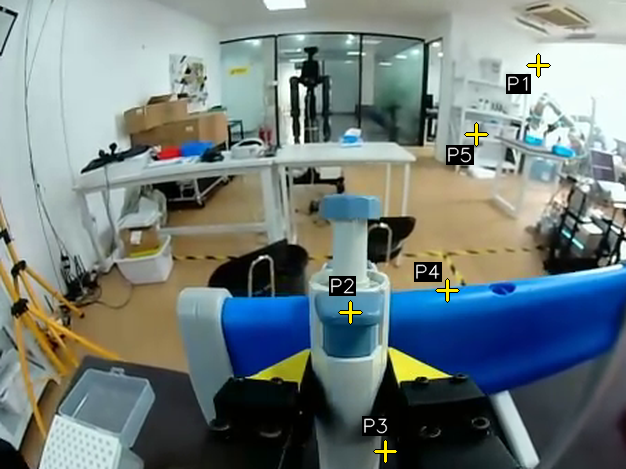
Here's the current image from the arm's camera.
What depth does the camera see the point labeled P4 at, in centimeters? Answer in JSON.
{"estimate_cm": 13}

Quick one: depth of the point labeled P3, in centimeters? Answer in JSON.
{"estimate_cm": 26}

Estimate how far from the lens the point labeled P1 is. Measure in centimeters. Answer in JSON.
{"estimate_cm": 315}

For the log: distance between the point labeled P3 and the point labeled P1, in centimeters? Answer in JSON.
{"estimate_cm": 555}

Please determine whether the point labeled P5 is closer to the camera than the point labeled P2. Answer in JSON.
{"estimate": false}

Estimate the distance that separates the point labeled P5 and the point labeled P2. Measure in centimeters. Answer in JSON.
{"estimate_cm": 459}

